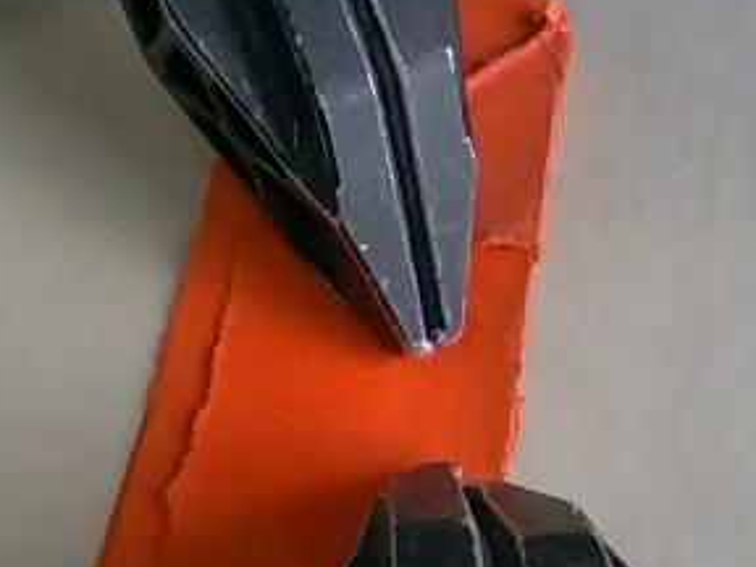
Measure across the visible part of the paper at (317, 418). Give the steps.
Real size ≈ 4.1 cm
Edge pixels: (157, 368), (505, 477)
Size in the image = √((505 - 157)² + (477 - 368)²) = 365 px
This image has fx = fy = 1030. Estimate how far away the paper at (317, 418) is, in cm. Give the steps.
Distance from the camera = focal length × real size / size in the image = 1030 × 4.1 / 365 = 11.6 cm
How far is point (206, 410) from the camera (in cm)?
11.2
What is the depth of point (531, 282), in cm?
11.8
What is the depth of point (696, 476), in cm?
11.0
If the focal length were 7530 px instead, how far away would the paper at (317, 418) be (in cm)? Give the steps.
Distance from the camera = focal length × real size / size in the image = 7530 × 4.1 / 365 = 84.6 cm
